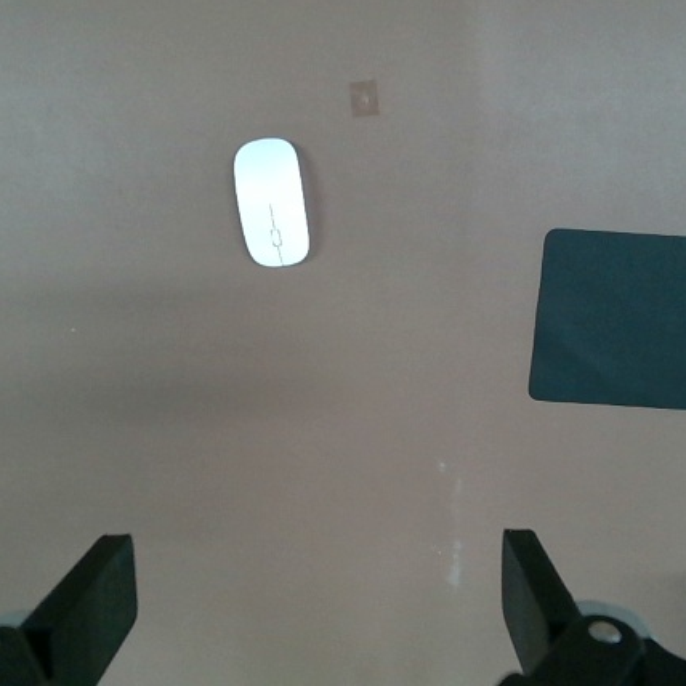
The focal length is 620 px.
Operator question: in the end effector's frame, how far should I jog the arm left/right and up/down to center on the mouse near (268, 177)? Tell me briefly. Shift 7.3 cm left and 14.4 cm up.
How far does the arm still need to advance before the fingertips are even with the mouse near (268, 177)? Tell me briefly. Looks like 40.2 cm.
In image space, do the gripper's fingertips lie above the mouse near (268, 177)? No.
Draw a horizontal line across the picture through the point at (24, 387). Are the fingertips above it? No.
